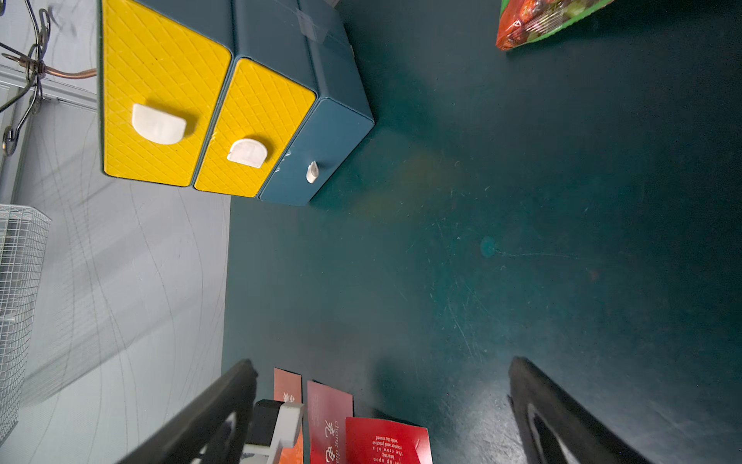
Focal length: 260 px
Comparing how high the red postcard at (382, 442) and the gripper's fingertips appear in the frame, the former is lower.
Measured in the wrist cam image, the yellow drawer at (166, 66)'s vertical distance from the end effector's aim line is 102 millimeters up.
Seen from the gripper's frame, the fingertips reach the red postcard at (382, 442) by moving 7 millimeters right, 205 millimeters down and 81 millimeters forward.
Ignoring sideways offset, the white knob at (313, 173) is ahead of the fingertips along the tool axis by 251 millimeters.
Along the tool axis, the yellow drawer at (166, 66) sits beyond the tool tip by 153 millimeters.
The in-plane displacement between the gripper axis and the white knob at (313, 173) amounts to 78 millimeters left and 3 millimeters up.
